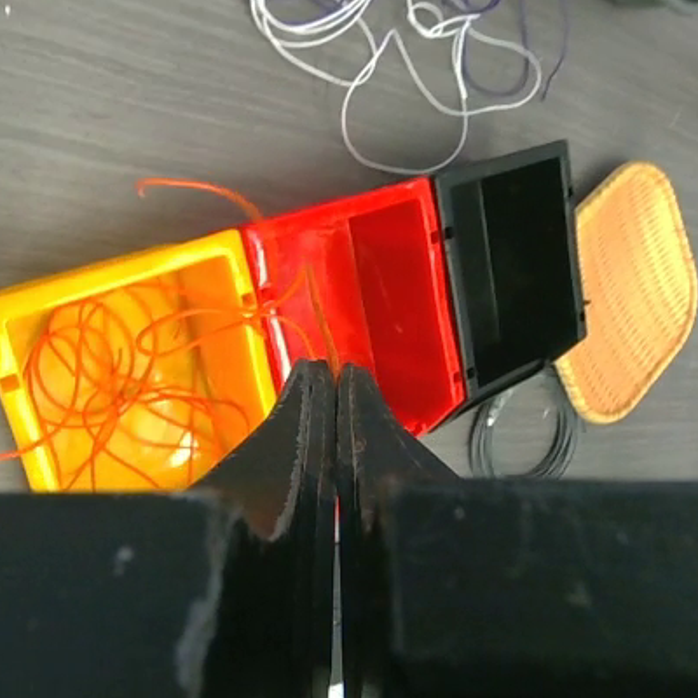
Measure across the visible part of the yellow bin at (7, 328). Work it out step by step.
Real size ≈ 11.7 cm
Opposite edges: (5, 411), (263, 342)
Apparent size = √((263 − 5)² + (411 − 342)²) = 267 px
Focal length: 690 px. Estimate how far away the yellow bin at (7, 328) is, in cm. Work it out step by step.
Distance = focal length × real size / apparent size = 690 × 11.7 / 267 = 30.2 cm
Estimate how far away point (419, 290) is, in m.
0.413
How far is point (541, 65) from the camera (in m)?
0.539
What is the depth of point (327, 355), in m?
0.455
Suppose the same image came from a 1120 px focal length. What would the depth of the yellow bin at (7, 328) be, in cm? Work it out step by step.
Distance = focal length × real size / apparent size = 1120 × 11.7 / 267 = 49.1 cm
